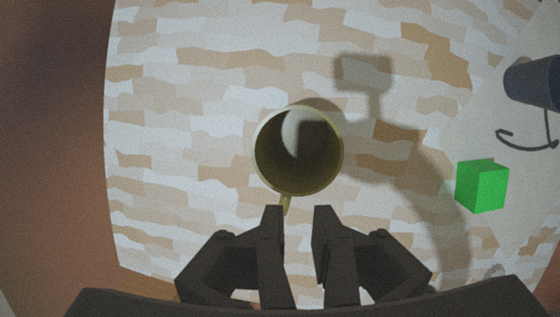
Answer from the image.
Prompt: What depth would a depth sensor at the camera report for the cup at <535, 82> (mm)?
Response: 180 millimetres.

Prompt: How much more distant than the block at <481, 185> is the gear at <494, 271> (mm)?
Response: 65 millimetres.

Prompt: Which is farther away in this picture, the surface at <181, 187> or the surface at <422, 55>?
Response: The surface at <181, 187>.

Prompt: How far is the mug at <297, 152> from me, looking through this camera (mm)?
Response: 289 millimetres.

